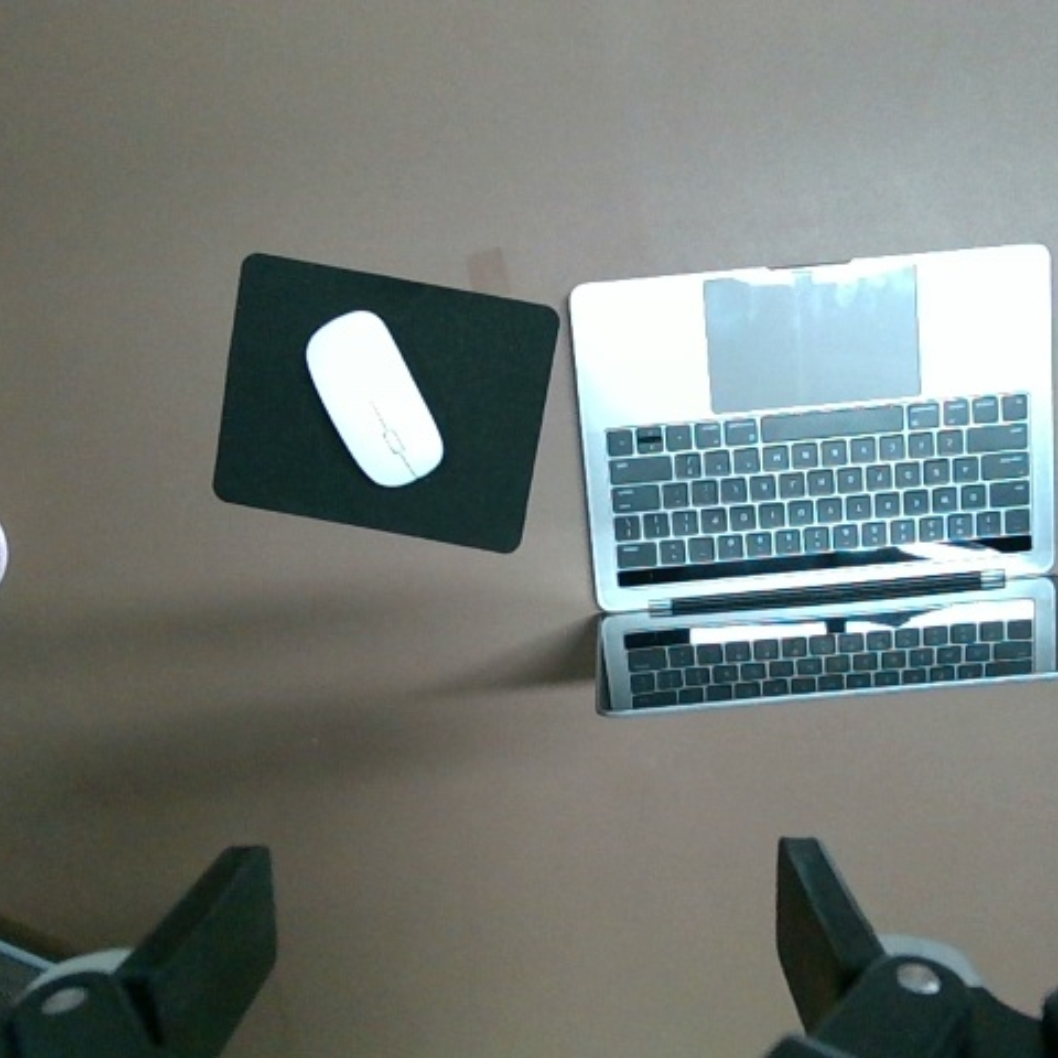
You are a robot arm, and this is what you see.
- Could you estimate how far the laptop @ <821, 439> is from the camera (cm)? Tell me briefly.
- The distance between the lens and the laptop @ <821, 439> is 54.8 cm.
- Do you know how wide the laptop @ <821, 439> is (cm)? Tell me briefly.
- The estimated width of the laptop @ <821, 439> is 30.2 cm.
